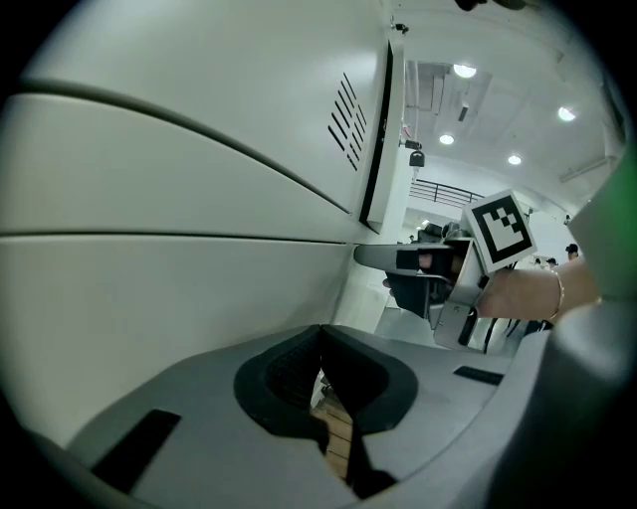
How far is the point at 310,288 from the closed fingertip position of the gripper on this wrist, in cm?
3.0

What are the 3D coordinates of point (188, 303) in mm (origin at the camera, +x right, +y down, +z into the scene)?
(-46, 18, 42)

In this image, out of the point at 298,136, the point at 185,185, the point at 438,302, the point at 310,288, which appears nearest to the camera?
the point at 185,185

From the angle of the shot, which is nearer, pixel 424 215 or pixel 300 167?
pixel 300 167

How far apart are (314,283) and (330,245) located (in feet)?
0.12

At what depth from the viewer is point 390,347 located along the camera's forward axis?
6.9 centimetres

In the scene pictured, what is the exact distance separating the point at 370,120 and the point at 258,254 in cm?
18.5

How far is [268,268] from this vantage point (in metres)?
0.07

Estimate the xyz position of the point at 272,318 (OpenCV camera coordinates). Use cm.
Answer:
(-2.9, 4.0, 8.6)

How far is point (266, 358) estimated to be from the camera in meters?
0.06

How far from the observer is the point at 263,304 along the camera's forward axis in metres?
0.08

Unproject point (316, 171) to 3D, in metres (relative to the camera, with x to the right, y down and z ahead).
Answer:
(-0.002, -0.048, 0.081)

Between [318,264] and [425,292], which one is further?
[425,292]

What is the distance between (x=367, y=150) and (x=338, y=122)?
7.8cm

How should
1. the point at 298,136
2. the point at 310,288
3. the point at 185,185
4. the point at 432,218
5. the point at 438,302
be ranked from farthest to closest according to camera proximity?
1. the point at 432,218
2. the point at 438,302
3. the point at 310,288
4. the point at 298,136
5. the point at 185,185

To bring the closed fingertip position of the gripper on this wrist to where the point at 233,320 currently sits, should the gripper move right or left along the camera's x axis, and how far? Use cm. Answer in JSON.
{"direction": "left", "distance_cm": 4.8}

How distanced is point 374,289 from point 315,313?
1.144 feet

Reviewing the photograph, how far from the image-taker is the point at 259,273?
6.9 cm

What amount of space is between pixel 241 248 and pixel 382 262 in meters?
0.15

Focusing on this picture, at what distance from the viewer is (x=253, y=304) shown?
0.230ft

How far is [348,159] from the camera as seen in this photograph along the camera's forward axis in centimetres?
11.2

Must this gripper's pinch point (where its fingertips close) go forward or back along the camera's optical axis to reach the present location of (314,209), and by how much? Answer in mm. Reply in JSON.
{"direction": "back", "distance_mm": 19}

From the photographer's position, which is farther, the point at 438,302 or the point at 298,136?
the point at 438,302

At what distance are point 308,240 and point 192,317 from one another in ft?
0.25

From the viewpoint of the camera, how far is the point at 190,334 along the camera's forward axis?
4.4 cm

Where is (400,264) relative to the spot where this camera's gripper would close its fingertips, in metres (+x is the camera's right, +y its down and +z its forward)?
(0.082, -0.041, 0.043)

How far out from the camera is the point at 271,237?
0.227ft
